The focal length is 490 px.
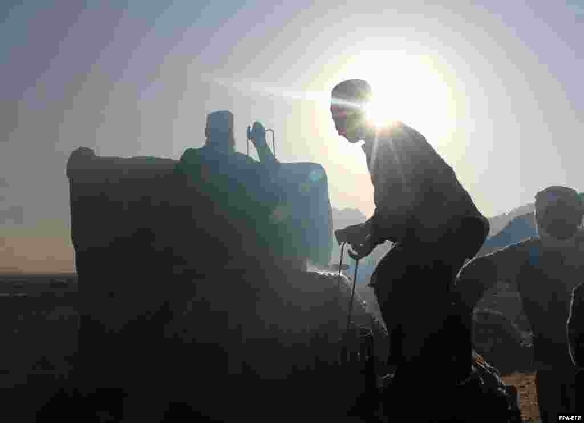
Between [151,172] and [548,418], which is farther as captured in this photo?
[151,172]

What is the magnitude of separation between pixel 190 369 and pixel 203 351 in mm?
368

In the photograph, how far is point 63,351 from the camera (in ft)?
52.2

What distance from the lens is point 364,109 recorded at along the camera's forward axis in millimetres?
3102

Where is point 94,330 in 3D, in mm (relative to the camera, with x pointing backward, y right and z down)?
(-10859, -4379, 2629)

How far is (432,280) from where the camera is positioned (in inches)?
113

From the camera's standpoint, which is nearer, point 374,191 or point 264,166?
point 374,191

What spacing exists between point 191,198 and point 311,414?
403 cm

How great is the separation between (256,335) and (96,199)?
6.60 metres

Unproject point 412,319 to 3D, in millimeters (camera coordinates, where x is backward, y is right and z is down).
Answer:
(-2857, 700, 632)

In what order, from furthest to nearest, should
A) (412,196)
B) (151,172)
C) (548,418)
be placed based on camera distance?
1. (151,172)
2. (548,418)
3. (412,196)

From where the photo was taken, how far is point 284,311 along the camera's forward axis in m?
7.43

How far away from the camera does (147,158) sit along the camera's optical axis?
12102mm

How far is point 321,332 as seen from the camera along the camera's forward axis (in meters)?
7.29

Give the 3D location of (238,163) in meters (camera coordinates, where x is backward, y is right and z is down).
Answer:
(-8.56, -0.93, -0.84)

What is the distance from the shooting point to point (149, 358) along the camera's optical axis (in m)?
8.73

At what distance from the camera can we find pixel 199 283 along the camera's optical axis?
7934mm

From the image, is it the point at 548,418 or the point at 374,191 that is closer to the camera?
the point at 374,191

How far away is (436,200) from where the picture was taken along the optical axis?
9.59 ft

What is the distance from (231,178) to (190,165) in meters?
0.73

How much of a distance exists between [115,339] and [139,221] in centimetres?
267

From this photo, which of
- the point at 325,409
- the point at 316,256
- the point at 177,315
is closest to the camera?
the point at 325,409

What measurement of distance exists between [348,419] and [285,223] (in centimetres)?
370
